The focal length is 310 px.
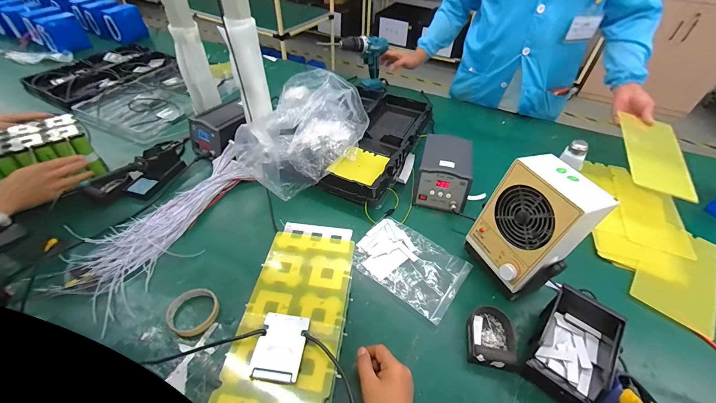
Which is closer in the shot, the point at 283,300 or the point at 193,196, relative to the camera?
the point at 283,300

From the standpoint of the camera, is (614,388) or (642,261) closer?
(614,388)

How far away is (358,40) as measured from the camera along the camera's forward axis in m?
1.024

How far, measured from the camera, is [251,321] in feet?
1.396

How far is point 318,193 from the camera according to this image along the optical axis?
2.639ft

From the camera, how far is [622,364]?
52.4 centimetres

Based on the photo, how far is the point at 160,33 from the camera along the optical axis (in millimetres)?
1591

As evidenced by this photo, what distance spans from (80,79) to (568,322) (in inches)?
64.52

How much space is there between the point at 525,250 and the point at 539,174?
134 mm

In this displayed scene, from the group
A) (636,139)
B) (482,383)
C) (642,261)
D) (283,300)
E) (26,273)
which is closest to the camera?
(283,300)

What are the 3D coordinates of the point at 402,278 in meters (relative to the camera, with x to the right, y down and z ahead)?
(0.092, 0.158, 0.635)

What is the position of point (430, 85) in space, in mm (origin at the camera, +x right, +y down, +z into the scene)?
(610, -972, 2605)

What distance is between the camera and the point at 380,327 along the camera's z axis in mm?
570

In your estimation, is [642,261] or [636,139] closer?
[642,261]

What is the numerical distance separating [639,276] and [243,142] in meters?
0.894

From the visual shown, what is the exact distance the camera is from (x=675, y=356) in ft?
1.811

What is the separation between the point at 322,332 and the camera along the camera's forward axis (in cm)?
42.3

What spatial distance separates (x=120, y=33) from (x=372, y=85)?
1.227 m

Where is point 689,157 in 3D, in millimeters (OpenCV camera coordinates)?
(941, -125, 880)

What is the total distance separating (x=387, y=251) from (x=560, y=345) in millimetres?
349

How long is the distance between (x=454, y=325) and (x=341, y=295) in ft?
0.814

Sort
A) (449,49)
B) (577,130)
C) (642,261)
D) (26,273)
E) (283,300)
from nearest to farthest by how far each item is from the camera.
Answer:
(283,300), (26,273), (642,261), (577,130), (449,49)

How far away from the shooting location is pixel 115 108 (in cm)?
101.8
